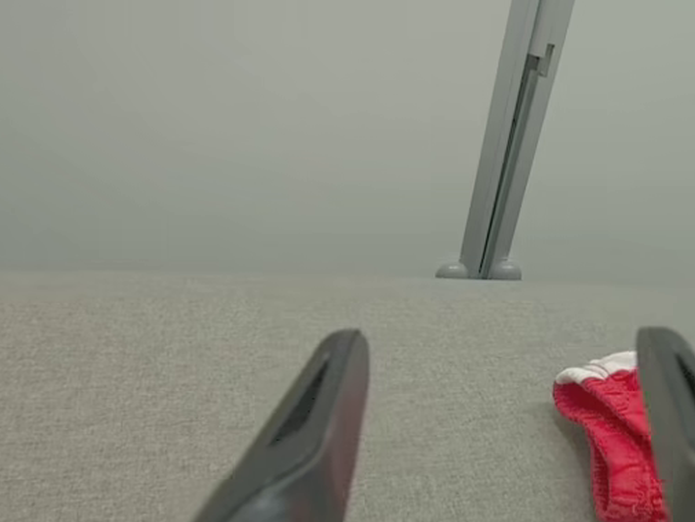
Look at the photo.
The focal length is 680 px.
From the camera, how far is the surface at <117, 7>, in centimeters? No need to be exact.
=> 62 centimeters
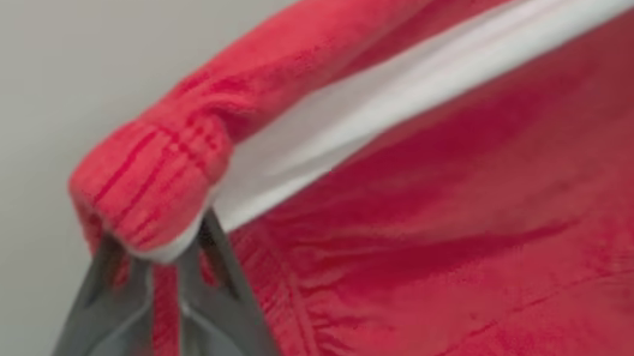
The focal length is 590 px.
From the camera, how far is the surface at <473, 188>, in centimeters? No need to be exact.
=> 19 centimeters
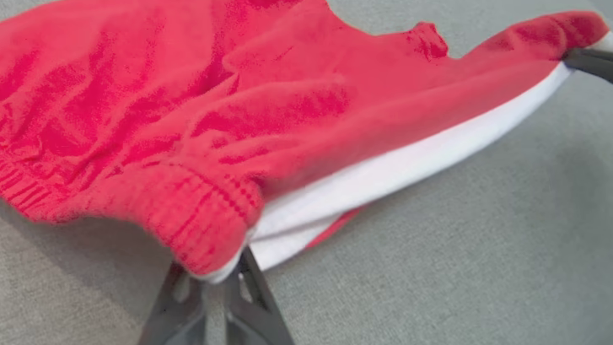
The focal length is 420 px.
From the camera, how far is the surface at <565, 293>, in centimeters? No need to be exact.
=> 29 centimeters
